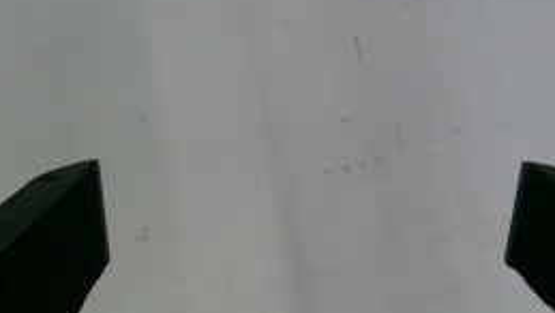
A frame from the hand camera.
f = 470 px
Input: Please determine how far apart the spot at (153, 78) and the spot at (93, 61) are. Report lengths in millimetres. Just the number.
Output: 34
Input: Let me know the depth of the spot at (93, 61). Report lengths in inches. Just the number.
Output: 9.9
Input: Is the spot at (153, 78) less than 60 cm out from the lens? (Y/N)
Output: Y.
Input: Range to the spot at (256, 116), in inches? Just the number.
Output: 10.1
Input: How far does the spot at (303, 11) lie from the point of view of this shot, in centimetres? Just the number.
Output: 25.8
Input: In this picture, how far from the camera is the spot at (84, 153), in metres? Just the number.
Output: 0.251
